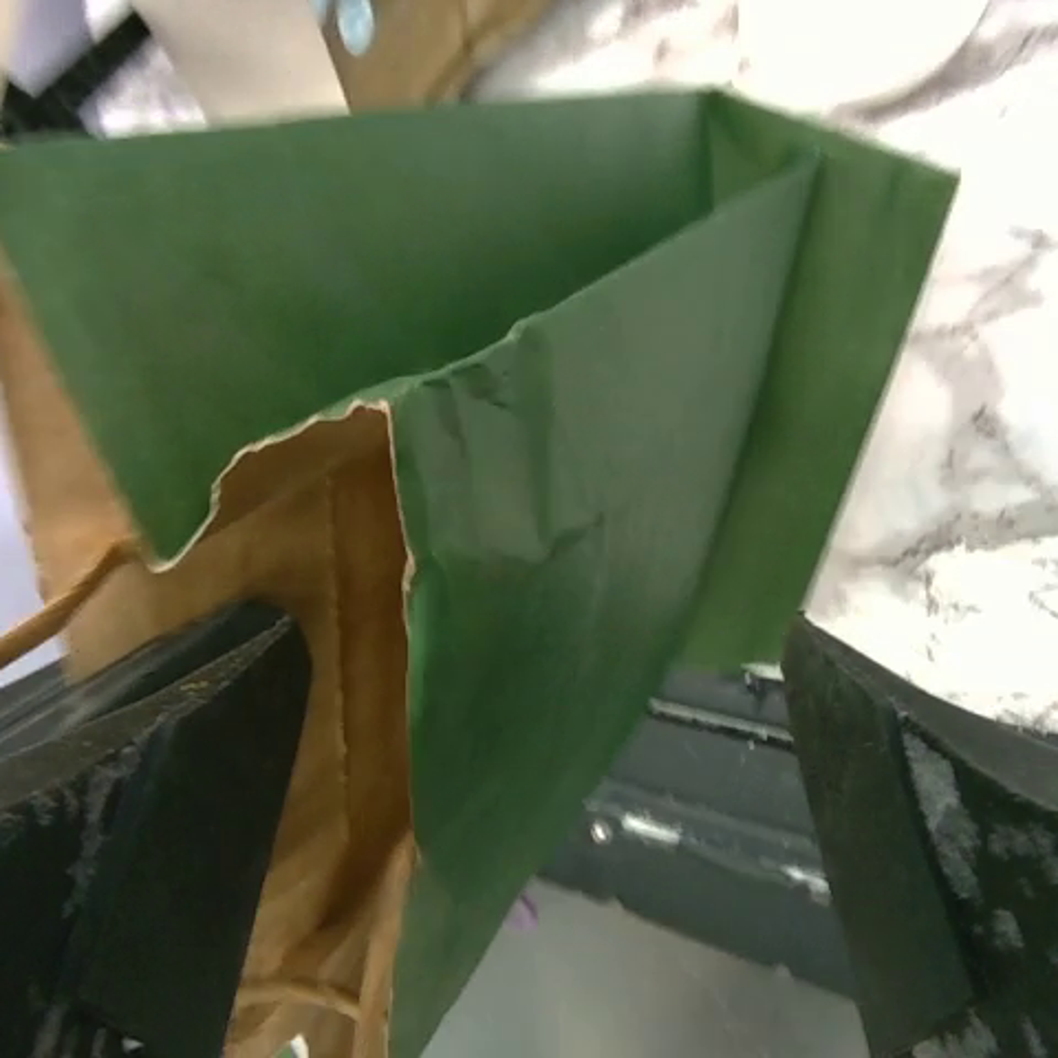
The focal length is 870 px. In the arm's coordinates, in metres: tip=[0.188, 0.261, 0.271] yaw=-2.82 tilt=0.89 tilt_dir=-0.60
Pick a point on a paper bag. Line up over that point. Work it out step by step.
Paper bag: at (267, 340)
Going straight down, the gripper lands at: (937, 475)
Gap right in the image: about -0.033 m
Gap up in the image: about 0.052 m
Image right, in the arm's axes = (cos(yaw), sin(yaw)) = (cos(-2.82), sin(-2.82)) = (-0.949, -0.316)
Image up, in the arm's axes = (-sin(yaw), cos(yaw)) = (0.316, -0.949)
Move = gap right * image right + gap up * image up = -0.033 * (-0.949, -0.316) + 0.052 * (0.316, -0.949) = (0.048, -0.039) m
Goal = tip + move = (0.188, 0.261) + (0.048, -0.039) = (0.236, 0.222) m
Distance to move = sqrt(0.048^2 + (-0.039)^2) = 0.062 m
Lined up already (within 0.02 m)? 0.062 >= 0.02, so no
